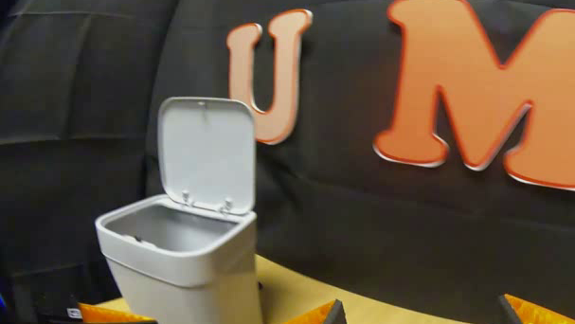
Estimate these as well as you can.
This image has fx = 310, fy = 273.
1. Find the distance between the bin near column 188, row 278 and the spot at column 530, row 96. Report lengths in inches. A rough figure will do.
approx. 22 inches
2. From this vantage point, how far off is the spot at column 480, row 224? Report lengths in inches. A rough figure will do.
approx. 16 inches
3. Let me know the depth of the bin near column 188, row 278. Report lengths in inches. A rough figure will do.
approx. 14 inches
4. Check whether the spot at column 320, row 215 lies at a greater depth than the spot at column 231, row 86. True or false?
false
